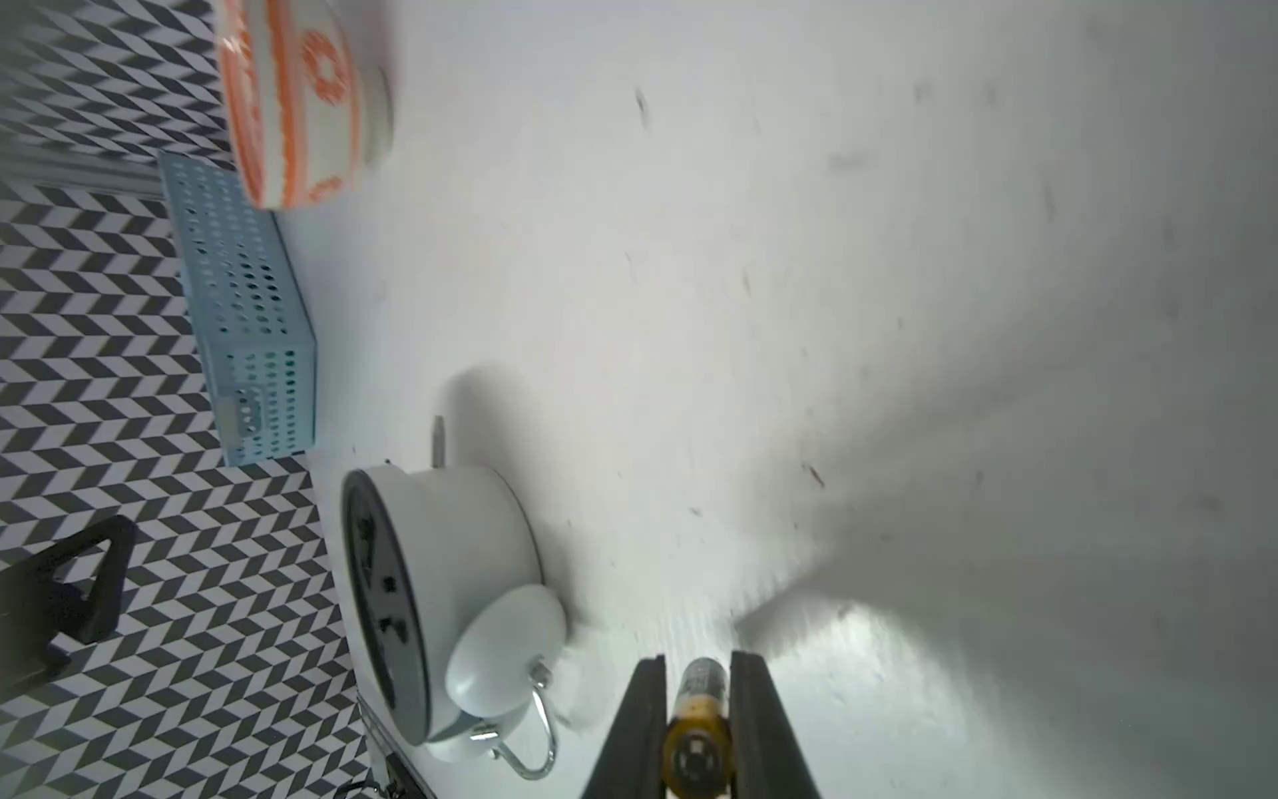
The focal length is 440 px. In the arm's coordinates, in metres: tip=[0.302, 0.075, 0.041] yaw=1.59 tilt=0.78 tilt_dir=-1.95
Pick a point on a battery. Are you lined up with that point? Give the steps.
Battery: at (699, 716)
Where the gripper would land if lowered straight down: (709, 661)
Offset right in the image ≈ 0.013 m (measured in the arm's xy plane; from this camera angle, the point appears left of the landing spot)
Offset up in the image ≈ 0.009 m (measured in the arm's xy plane; from this camera angle, the point appears below the landing spot)
Image right, in the arm's axes = (cos(yaw), sin(yaw)) = (cos(1.59), sin(1.59)) = (-0.019, 1.000)
Image up, in the arm's axes = (-sin(yaw), cos(yaw)) = (-1.000, -0.019)
Move = offset right * image right + offset up * image up = 0.013 * (-0.019, 1.000) + 0.009 * (-1.000, -0.019) = (-0.009, 0.013) m
New position = tip + move = (0.302, 0.075) + (-0.009, 0.013) = (0.293, 0.088) m
Length of the move = sqrt((-0.009)^2 + 0.013^2) = 0.016 m
Lined up (within 0.02 m)? 0.016 < 0.02, so yes
